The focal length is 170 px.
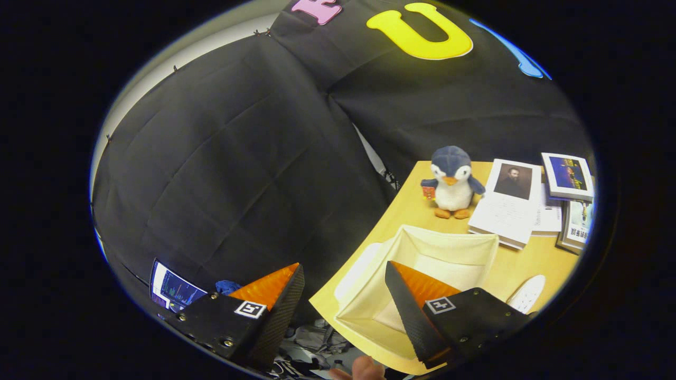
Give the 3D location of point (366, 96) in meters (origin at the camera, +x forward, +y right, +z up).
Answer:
(0.697, 0.108, 0.553)

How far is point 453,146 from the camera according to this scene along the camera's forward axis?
0.327 metres

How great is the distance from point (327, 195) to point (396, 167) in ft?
1.569

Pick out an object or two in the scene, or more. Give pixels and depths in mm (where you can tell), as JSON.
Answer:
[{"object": "white shoe", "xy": [525, 293]}, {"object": "cream fabric storage box", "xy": [449, 248], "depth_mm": 278}, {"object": "plush penguin", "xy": [451, 182], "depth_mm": 343}, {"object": "lit screen", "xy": [174, 290]}, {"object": "wooden table", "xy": [412, 211], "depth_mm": 562}]

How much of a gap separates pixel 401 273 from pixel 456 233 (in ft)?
1.262

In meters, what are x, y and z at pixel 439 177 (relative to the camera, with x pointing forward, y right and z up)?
(0.371, 0.228, 0.053)

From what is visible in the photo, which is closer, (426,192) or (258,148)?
(426,192)

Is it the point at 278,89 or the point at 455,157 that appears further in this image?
the point at 278,89

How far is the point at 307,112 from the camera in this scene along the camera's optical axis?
78.5 centimetres

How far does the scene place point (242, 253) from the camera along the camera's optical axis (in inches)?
27.87

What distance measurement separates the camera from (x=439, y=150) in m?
0.348

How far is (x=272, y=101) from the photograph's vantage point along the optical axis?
676mm

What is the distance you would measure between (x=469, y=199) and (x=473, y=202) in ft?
0.184

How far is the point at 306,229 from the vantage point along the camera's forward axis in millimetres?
887

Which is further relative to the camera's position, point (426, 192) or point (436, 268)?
point (426, 192)

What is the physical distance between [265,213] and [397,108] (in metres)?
0.823

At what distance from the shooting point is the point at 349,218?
1031 mm

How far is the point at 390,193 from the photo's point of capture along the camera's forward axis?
1196 mm
